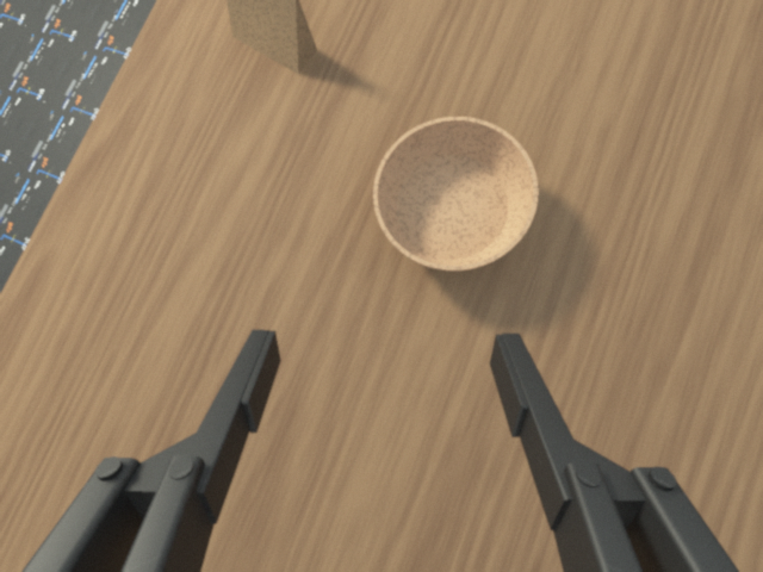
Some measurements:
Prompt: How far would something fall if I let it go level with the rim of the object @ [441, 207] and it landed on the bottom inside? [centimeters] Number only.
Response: 2.3

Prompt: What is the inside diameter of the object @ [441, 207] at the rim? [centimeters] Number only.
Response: 8.6

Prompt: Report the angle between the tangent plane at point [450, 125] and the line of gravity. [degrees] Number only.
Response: 13

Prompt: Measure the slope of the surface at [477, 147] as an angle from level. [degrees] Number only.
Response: 60

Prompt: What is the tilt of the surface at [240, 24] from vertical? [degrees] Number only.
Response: 26

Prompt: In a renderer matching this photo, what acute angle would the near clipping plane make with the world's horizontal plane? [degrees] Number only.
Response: 12

